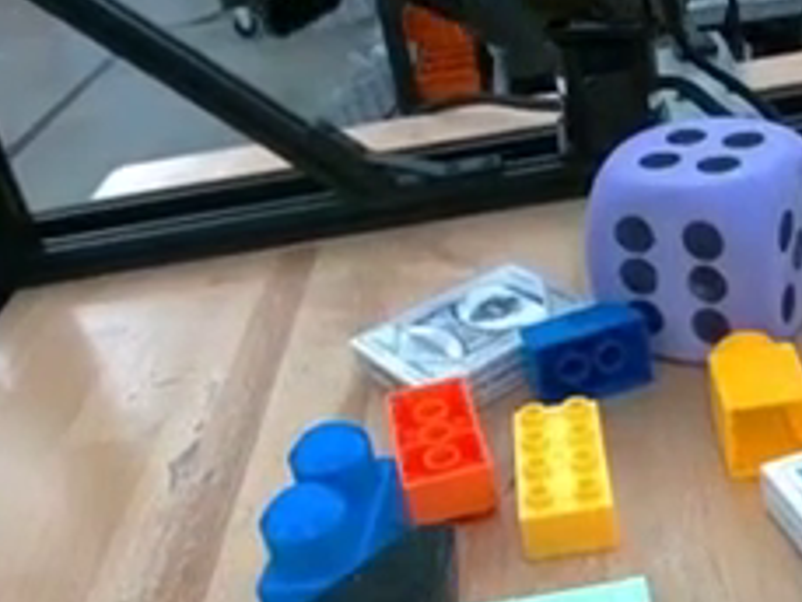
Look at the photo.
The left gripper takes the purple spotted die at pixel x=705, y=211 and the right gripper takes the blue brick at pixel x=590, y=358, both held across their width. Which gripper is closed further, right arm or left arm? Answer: right arm
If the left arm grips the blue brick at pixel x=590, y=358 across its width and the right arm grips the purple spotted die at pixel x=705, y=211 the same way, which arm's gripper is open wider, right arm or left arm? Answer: right arm
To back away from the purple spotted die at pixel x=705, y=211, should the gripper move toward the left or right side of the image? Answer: left
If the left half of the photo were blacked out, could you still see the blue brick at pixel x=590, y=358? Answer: yes
